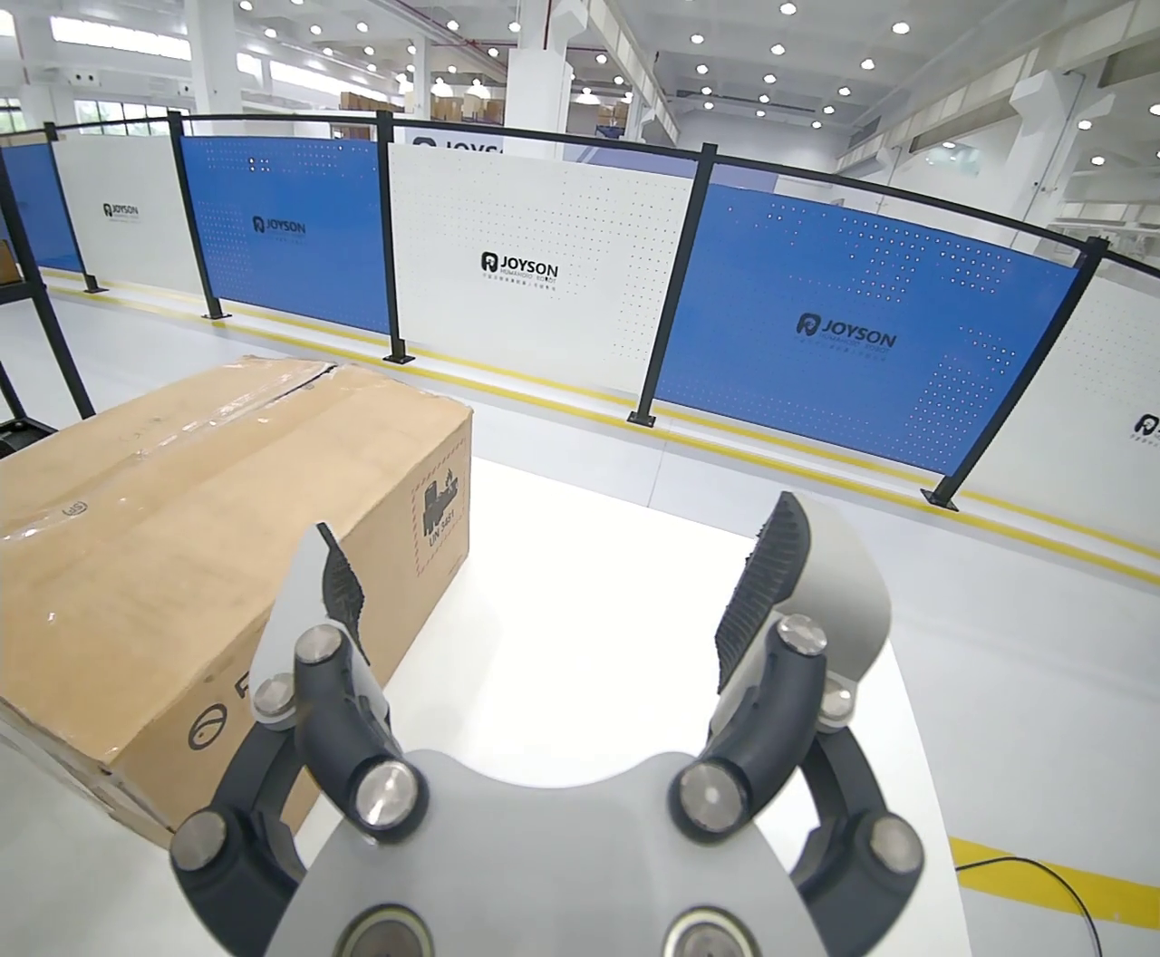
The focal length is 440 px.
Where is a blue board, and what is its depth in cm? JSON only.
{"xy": [884, 337], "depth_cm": 177.8}
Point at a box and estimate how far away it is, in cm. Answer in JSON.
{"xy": [150, 526], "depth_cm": 21.9}
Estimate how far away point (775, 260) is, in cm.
177.8
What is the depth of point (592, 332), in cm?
220.2
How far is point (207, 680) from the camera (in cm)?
17.2
